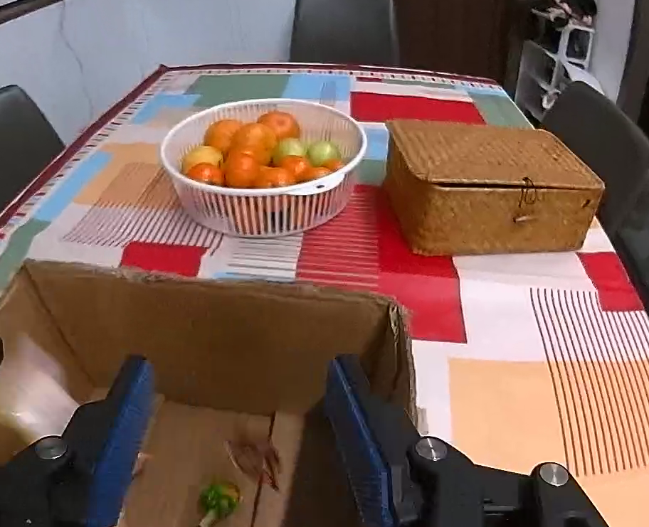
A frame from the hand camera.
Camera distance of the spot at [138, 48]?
about 1.708m
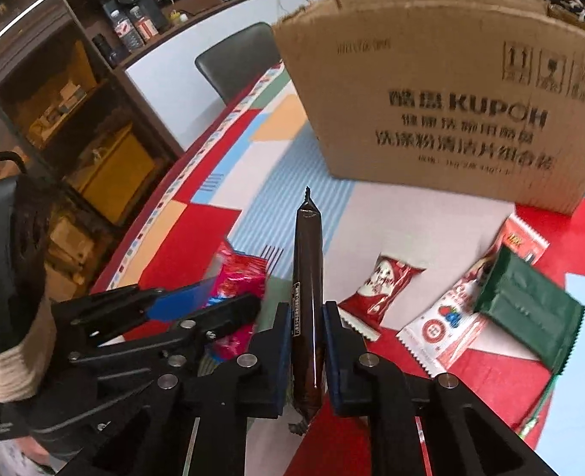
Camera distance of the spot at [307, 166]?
about 0.268m
